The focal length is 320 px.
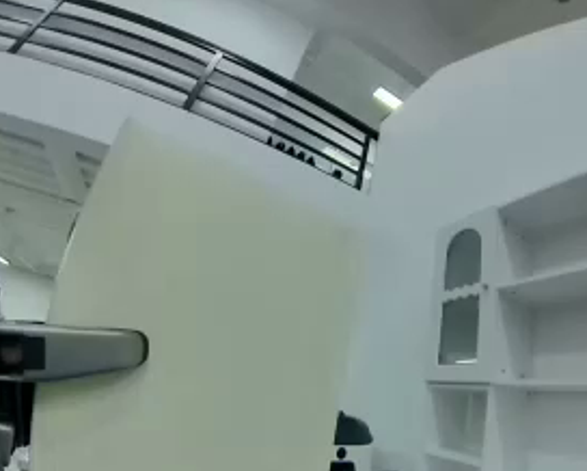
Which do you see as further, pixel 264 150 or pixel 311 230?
pixel 264 150

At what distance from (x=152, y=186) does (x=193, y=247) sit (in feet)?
0.187

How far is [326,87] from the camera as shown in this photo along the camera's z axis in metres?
3.701

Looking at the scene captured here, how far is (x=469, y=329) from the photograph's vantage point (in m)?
0.932

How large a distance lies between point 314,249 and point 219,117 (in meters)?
2.622

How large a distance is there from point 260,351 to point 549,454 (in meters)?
1.066

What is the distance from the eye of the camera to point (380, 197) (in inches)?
95.34

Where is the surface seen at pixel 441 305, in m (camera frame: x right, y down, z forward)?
(0.537, 0.244, 1.087)

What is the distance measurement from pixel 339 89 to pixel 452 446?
376.8 centimetres

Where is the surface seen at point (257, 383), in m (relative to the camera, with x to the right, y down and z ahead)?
(-0.030, 0.107, 0.228)

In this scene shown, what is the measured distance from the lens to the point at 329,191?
265.5 cm

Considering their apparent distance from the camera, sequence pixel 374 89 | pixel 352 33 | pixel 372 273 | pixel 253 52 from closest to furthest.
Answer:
pixel 372 273, pixel 253 52, pixel 352 33, pixel 374 89

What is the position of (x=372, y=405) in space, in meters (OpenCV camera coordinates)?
(0.407, 0.919, 1.575)

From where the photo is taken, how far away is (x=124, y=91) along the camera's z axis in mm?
2307

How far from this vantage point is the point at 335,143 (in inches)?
115.86

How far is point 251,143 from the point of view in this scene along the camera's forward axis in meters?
2.557

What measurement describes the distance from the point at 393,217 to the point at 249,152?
45.95 inches

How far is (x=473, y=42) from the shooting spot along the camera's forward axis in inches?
130.78

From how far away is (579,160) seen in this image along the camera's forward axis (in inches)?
38.30

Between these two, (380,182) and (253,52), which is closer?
(380,182)

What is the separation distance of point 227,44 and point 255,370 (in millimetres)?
3412

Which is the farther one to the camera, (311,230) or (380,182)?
(380,182)

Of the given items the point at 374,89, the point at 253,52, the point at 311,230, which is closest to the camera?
the point at 311,230
